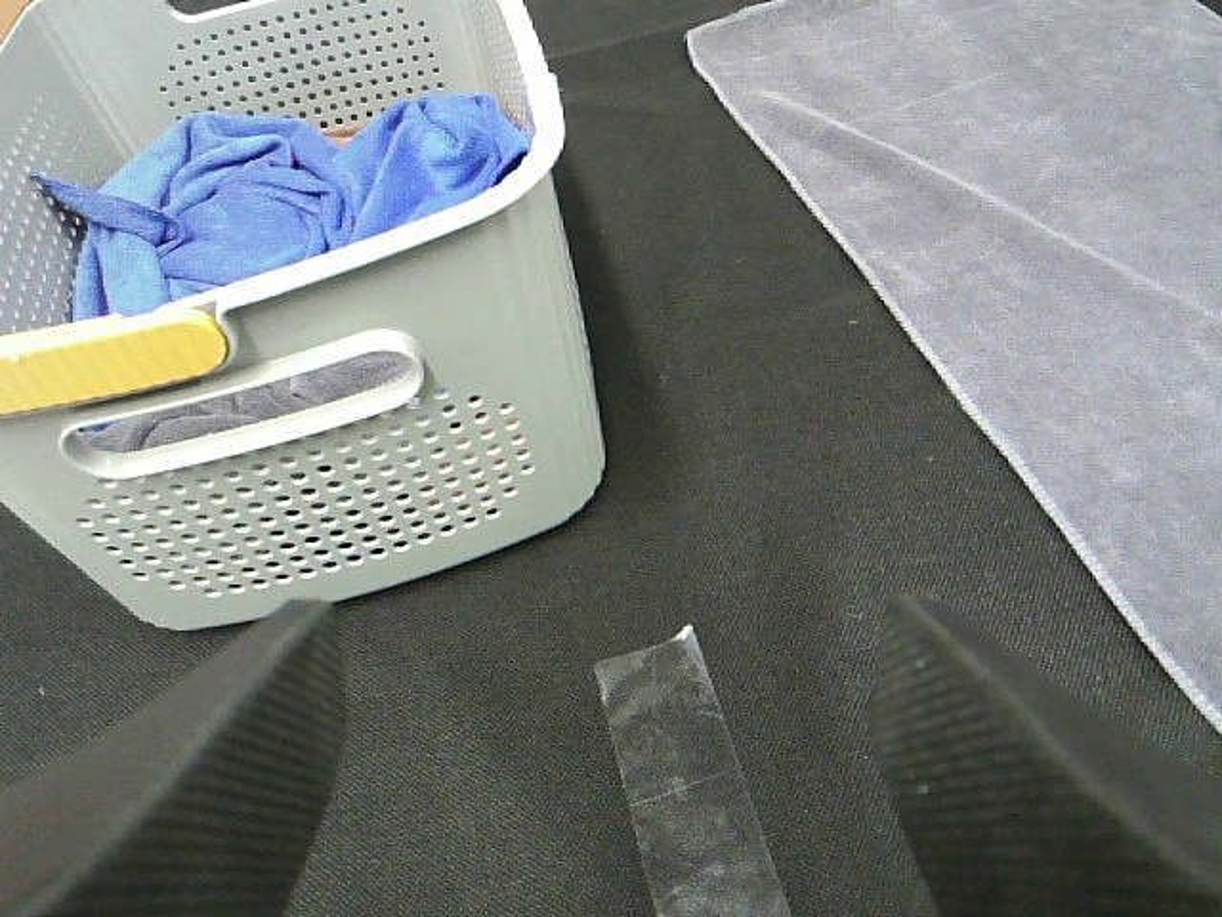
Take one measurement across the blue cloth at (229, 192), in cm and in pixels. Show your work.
Physical span ≈ 23.2 cm
Opposite edges: (84, 241), (495, 104)
Span in pixels = sqrt((495 - 84)^2 + (241 - 104)^2) = 433 px
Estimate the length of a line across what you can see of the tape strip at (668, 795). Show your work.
Physical span ≈ 4.3 cm
Opposite edges: (631, 808), (739, 771)
Span in pixels = sqrt((739 - 631)^2 + (808 - 771)^2) = 114 px
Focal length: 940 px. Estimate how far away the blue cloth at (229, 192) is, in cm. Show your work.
Distance = focal length * physical span / span in pixels = 940 * 23.2 / 433 = 50.4 cm
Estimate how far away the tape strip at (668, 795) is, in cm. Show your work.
Distance = focal length * physical span / span in pixels = 940 * 4.3 / 114 = 35.5 cm
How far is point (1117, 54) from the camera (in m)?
0.619
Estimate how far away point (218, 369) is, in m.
0.296
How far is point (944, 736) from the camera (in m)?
0.101
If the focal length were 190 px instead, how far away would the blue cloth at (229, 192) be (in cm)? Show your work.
Distance = focal length * physical span / span in pixels = 190 * 23.2 / 433 = 10.2 cm
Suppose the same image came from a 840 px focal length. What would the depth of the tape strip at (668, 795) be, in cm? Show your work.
Distance = focal length * physical span / span in pixels = 840 * 4.3 / 114 = 31.7 cm
